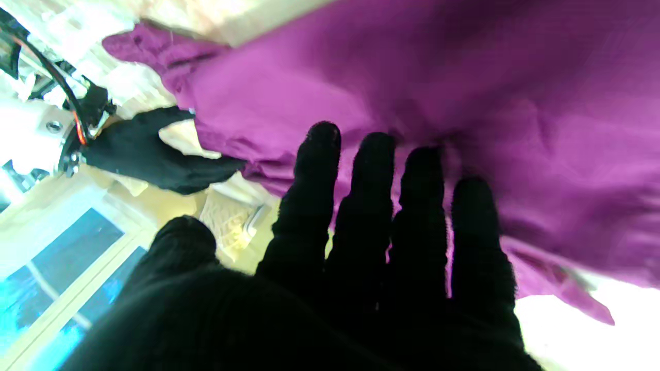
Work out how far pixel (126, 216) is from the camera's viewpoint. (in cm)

approx. 88.0 centimetres

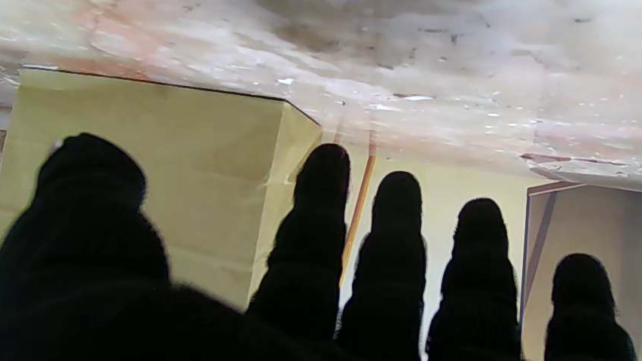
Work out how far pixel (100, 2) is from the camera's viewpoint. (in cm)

approx. 15.9 centimetres

